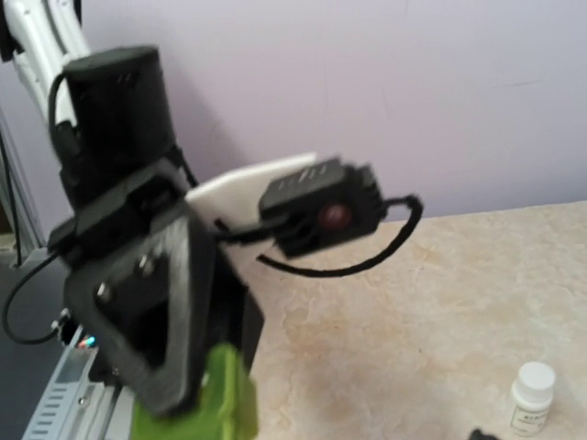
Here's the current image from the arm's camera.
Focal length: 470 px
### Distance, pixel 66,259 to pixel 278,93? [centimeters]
48.3 cm

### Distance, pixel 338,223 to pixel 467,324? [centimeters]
32.5 cm

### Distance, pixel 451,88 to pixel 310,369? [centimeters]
43.1 cm

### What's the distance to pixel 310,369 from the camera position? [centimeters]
44.2 cm

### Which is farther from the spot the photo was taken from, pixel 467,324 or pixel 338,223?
pixel 467,324

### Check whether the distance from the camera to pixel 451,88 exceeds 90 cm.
no

